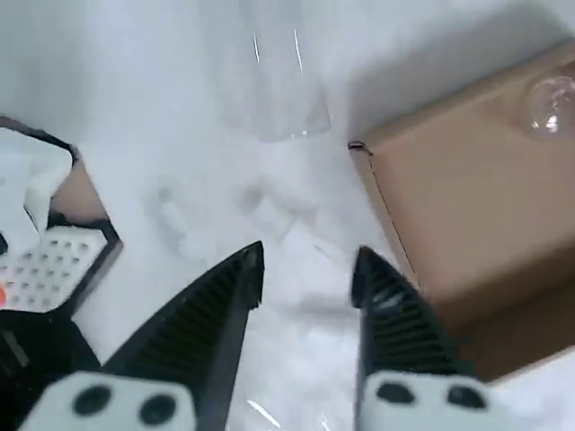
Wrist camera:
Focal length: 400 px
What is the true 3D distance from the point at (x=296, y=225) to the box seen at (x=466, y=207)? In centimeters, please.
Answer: Around 11.0 centimeters.
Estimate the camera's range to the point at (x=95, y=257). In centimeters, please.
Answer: About 26.7 centimeters from the camera.
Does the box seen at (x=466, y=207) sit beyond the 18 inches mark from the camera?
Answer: no
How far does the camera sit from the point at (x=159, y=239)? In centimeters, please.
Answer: About 25.3 centimeters from the camera.
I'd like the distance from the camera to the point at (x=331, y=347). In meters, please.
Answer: The camera is 0.276 meters from the point at (x=331, y=347).
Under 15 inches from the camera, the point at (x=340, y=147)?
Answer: yes
